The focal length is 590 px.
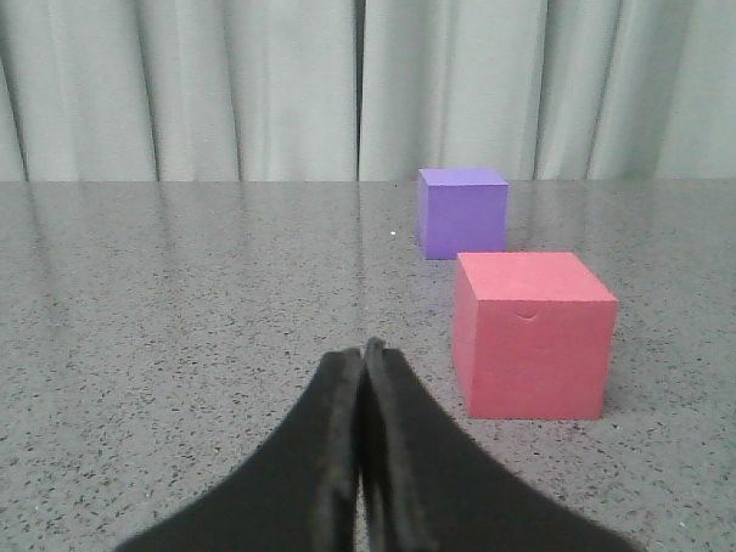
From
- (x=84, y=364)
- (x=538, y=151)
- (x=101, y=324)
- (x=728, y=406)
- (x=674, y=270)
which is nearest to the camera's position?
(x=728, y=406)

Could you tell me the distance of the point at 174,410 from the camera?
283mm

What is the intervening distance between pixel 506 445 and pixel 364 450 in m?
0.172

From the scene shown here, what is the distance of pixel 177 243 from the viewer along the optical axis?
1.651ft

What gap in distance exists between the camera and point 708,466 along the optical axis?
9.80 inches

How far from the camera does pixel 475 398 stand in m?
0.275

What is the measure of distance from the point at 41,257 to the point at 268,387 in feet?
0.916

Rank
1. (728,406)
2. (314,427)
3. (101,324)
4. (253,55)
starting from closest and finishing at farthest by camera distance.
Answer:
(314,427)
(728,406)
(101,324)
(253,55)

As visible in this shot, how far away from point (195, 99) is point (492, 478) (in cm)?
67.1

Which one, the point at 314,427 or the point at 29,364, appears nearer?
the point at 314,427

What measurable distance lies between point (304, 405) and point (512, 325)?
0.180 meters

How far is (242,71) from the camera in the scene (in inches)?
26.59

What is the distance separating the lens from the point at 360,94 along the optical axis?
2.266 ft

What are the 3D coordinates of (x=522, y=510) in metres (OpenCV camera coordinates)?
(0.017, 0.025, 0.067)

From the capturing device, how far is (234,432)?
268 mm

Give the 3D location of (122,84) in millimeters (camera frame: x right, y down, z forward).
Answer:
(-274, -214, 658)

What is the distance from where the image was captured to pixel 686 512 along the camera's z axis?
22.6 cm

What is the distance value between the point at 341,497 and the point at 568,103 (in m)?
0.689

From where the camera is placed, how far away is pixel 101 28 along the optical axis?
635mm

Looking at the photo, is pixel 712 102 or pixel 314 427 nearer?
pixel 314 427

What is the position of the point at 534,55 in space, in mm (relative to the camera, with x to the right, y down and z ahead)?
(183, -242, 651)

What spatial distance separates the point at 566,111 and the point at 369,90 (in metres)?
0.228

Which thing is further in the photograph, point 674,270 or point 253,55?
point 253,55
